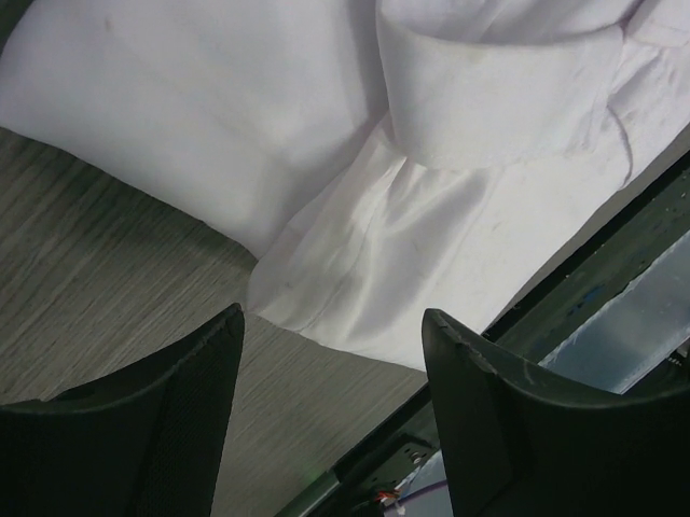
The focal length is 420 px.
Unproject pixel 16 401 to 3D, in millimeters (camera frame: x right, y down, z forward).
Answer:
(-128, 55, 163)

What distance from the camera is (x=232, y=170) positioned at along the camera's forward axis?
121 millimetres

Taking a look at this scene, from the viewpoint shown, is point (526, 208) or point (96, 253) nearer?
point (96, 253)

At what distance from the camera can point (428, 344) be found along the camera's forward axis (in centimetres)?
13.8

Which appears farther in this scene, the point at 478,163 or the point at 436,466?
the point at 436,466

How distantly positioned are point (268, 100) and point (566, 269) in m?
0.302

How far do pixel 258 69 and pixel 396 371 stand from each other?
0.234 meters

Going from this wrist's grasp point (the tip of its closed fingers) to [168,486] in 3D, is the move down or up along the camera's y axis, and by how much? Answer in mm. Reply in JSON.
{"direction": "down", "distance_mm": 26}

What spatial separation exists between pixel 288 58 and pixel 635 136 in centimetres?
16.8

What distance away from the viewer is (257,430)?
0.257m

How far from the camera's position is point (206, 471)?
0.346 ft

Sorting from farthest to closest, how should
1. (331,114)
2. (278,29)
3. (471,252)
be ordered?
1. (471,252)
2. (331,114)
3. (278,29)

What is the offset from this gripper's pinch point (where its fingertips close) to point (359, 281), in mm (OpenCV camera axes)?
(8, -10, 12)

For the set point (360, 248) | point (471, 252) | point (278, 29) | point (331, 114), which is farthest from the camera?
point (471, 252)

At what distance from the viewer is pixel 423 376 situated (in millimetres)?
323

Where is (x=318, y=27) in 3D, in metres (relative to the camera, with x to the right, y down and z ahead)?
(-0.008, -0.064, 0.115)

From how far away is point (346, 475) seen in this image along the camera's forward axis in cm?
36.2

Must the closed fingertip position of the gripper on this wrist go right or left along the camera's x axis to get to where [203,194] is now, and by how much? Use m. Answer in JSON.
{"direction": "left", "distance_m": 0.037}

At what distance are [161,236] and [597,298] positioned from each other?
0.397m

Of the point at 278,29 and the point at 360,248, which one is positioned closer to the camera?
the point at 278,29

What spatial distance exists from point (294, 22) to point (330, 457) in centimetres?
30.9

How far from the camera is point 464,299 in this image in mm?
206

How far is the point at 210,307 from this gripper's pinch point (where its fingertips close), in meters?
0.065

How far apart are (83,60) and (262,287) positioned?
8.0cm

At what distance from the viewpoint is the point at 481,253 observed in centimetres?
19.7

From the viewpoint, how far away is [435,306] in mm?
192

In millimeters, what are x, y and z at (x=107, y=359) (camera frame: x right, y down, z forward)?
(-98, 40, 172)
